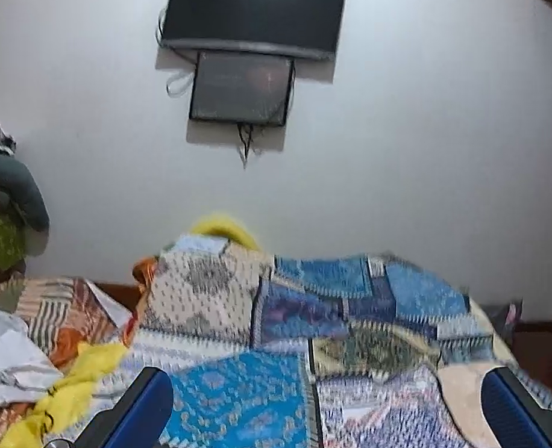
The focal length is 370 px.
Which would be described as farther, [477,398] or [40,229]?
[40,229]

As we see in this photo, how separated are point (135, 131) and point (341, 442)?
4.904 feet

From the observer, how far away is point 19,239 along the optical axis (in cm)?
147.7

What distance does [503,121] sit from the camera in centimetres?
156.9

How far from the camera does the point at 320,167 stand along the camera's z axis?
5.224ft

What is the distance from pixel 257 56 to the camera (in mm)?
1401

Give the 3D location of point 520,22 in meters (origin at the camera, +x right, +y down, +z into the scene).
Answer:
(1.236, -1.140, 1.449)

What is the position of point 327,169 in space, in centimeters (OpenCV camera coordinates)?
(22.0, -23.9, 159.4)

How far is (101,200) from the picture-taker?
156.3 centimetres

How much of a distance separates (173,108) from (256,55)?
40.9cm

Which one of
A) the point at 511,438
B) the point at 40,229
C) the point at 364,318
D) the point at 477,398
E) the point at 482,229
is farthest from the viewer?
the point at 482,229

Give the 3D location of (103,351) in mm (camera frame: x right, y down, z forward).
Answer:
(-327, 223, 606)

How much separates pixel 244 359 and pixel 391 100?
4.505 ft

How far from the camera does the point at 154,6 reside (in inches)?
54.64

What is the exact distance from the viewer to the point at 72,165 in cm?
151.7

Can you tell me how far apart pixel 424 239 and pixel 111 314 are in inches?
55.41

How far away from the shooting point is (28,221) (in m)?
1.464

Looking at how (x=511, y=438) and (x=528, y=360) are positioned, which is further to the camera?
(x=528, y=360)

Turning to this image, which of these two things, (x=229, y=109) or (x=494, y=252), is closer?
(x=229, y=109)

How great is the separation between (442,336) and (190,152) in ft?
4.059

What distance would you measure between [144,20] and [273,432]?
1.648 meters

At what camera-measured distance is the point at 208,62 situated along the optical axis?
1.397 metres

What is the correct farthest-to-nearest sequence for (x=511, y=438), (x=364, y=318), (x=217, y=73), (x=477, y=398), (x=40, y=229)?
(x=40, y=229)
(x=217, y=73)
(x=364, y=318)
(x=477, y=398)
(x=511, y=438)
